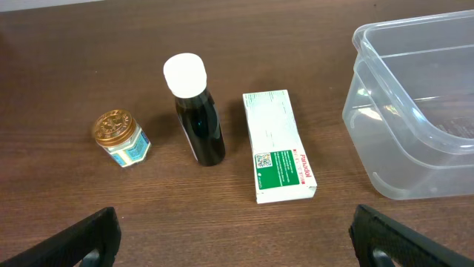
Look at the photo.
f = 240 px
Prompt: For grasp planning purposes, which is wider in reality, the white cap located at (183, 69) or the small jar located at (119, 134)?
a. the white cap b. the small jar
Response: b

Prompt: To bring the white cap located at (183, 69) to the white-and-green carton located at (285, 181), should the robot move it toward the left or the right side of the image?
a. right b. left
Response: a

Prompt: For grasp planning: is the width of the white-and-green carton located at (285, 181) less than 0.076 m?
a. No b. Yes
Response: b

Prompt: which way does the white cap located at (183, 69) move in the image to get to the white-and-green carton located at (285, 181), up or down?
a. down b. up
Response: a

Prompt: Would a person carrying the white-and-green carton located at (285, 181) over to the small jar located at (119, 134) have to move it toward the right or the left side of the photo?
a. left b. right
Response: a

Prompt: For moving the white-and-green carton located at (285, 181) to the small jar located at (119, 134), state the direction in the image: up or down.
a. down b. up
Response: b

